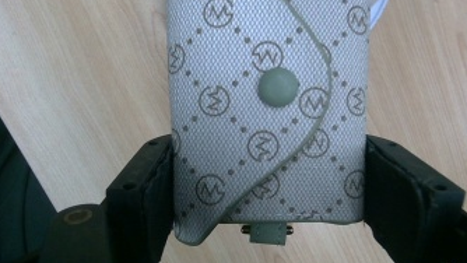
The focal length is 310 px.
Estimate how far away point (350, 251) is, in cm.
26.4
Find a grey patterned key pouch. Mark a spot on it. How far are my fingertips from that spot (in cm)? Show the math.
Where the fingertips would meet: pixel (265, 153), depth ≈ 11.2 cm
Grey patterned key pouch: pixel (269, 25), depth ≈ 7.9 cm
Ahead = object depth - fingertip depth = 7.9 - 11.2 = -3.3 cm
Right of the fingertips ≈ -0.2 cm
Down from the fingertips ≈ -3.5 cm
Total distance = sqrt(ahead^2 + right^2 + down^2) = sqrt((-3.3)^2 + (-0.2)^2 + (-3.5)^2) = 4.8 cm
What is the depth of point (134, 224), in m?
0.068
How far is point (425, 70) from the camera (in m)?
0.258
